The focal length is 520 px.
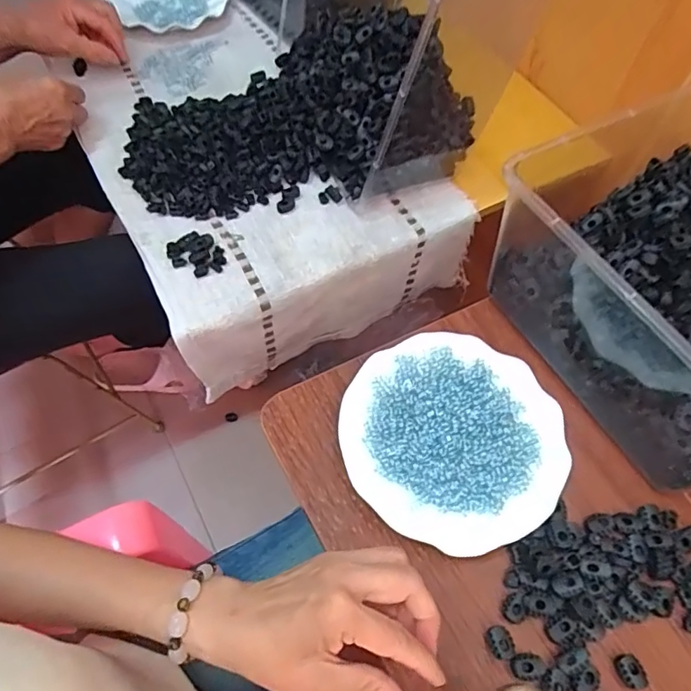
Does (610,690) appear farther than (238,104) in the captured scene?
No

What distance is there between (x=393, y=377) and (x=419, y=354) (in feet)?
0.108

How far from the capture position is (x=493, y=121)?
609 millimetres

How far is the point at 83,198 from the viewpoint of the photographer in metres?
0.815

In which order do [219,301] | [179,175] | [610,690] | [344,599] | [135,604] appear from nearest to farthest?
1. [344,599]
2. [135,604]
3. [610,690]
4. [219,301]
5. [179,175]

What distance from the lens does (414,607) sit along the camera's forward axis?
0.994ft

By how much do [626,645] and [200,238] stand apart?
0.532m

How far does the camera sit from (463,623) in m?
0.377

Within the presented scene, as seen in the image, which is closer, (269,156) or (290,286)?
(290,286)

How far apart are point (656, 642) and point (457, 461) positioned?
0.619 feet

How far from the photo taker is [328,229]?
594 millimetres

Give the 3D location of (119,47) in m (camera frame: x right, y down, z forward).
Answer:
(-0.290, -0.380, 0.685)

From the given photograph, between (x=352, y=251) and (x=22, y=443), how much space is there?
0.747 m

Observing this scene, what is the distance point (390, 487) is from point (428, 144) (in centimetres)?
40.4

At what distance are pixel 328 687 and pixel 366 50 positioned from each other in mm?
630

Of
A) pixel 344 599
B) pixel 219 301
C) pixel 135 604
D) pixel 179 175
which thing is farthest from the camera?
pixel 179 175

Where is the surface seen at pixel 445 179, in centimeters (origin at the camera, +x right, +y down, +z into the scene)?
(11.9, -19.7, 64.1)

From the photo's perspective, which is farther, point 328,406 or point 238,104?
point 238,104

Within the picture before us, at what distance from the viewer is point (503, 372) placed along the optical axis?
465 millimetres

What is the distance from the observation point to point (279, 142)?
63.5 centimetres

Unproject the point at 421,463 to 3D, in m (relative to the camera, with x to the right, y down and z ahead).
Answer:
(0.061, 0.096, 0.418)

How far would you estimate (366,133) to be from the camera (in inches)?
23.96

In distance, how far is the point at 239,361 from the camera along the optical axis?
2.003 ft
